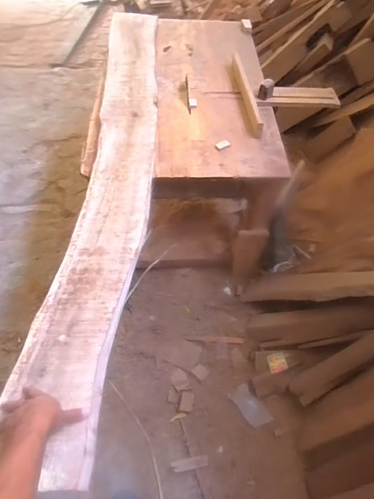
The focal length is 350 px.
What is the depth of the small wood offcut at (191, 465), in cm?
127.9
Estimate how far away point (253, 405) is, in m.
1.403
